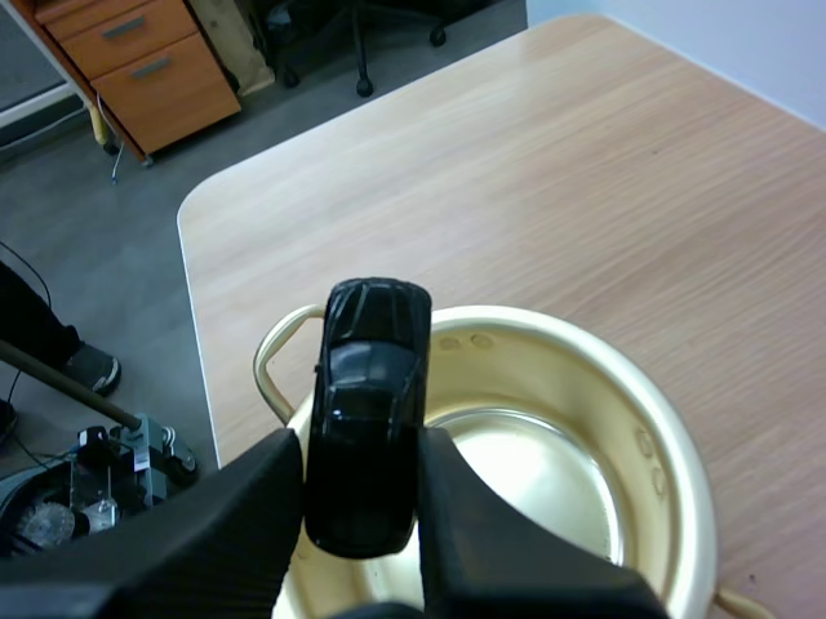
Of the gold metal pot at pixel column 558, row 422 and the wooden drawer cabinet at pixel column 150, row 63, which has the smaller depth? The gold metal pot.
